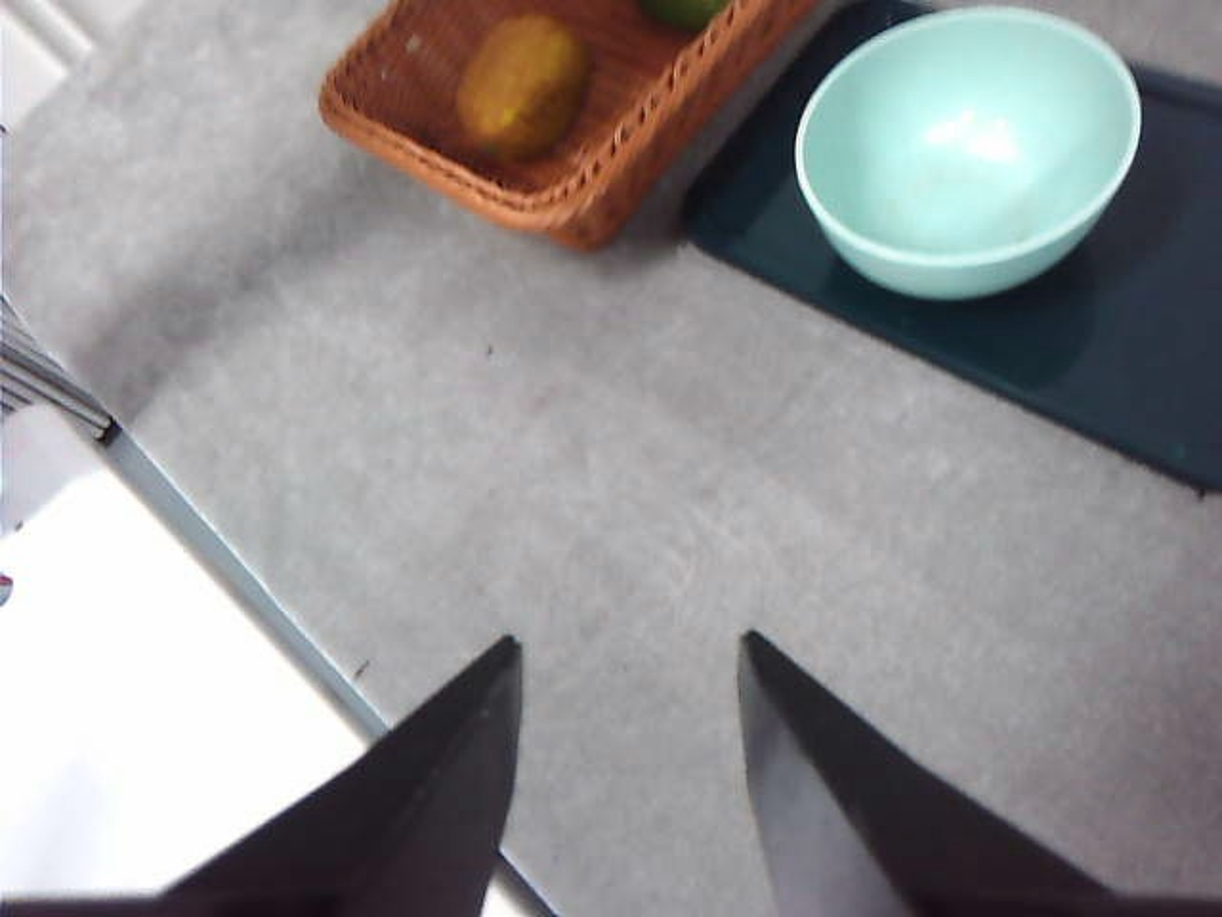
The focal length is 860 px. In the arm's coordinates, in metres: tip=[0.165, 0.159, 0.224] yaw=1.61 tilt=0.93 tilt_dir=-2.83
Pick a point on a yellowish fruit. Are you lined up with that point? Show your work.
Yellowish fruit: pixel (520, 85)
Spot straight below the gripper: (827, 825)
Error right in the image ≈ -0.099 m
Error up in the image ≈ 0.320 m
Image right, in the arm's axes = (cos(yaw), sin(yaw)) = (cos(1.61), sin(1.61)) = (-0.039, 0.999)
Image up, in the arm's axes = (-sin(yaw), cos(yaw)) = (-0.999, -0.039)
Move = error right × image right + error up × image up = -0.099 × (-0.039, 0.999) + 0.320 × (-0.999, -0.039) = (-0.316, -0.111) m
New position = tip + move = (0.165, 0.159) + (-0.316, -0.111) = (-0.151, 0.048) m
Length of the move = √((-0.316)² + (-0.111)²) = 0.335 m
Lined up (within 0.02 m)? 0.335 ≥ 0.02, so no
